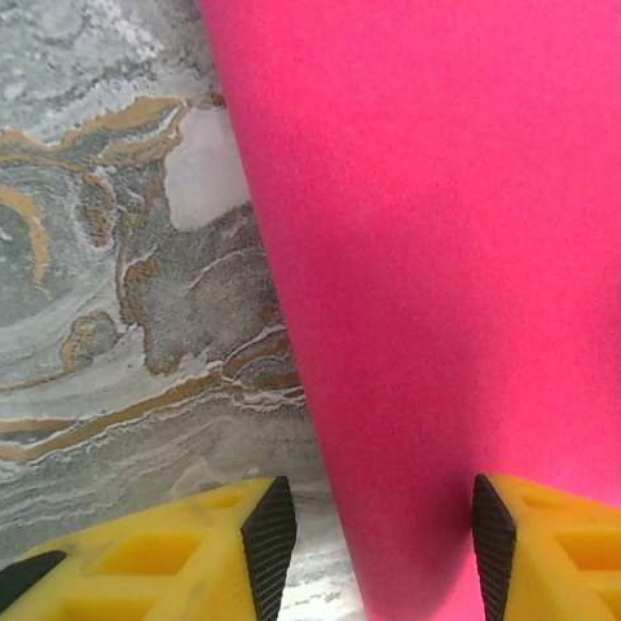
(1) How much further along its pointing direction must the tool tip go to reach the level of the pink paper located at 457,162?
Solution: 2.1 cm
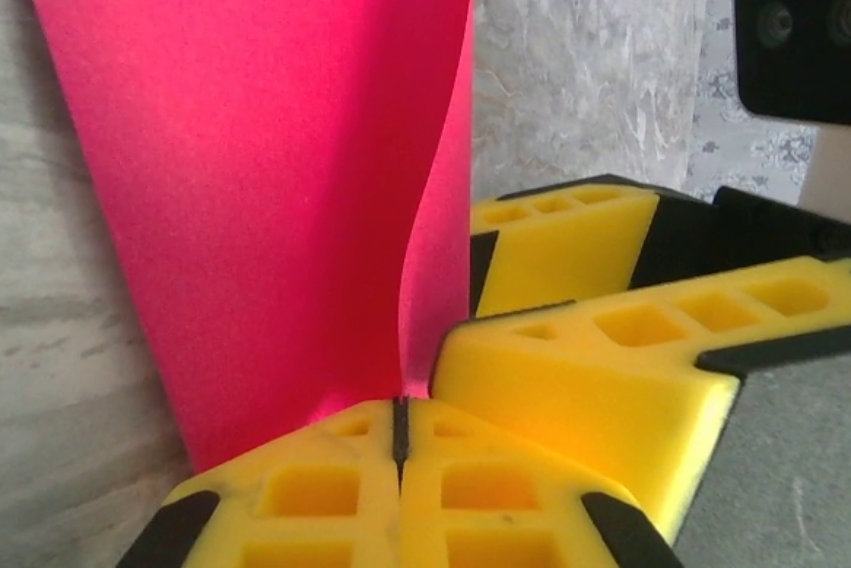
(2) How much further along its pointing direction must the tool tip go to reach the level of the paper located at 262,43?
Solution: 1.9 cm
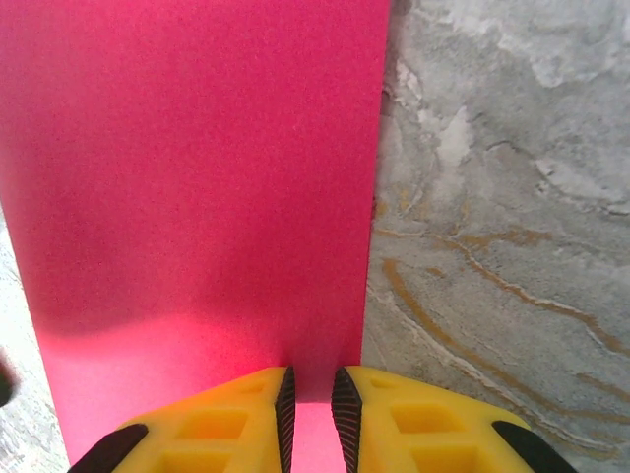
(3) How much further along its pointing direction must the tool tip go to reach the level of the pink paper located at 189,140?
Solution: 1.4 cm
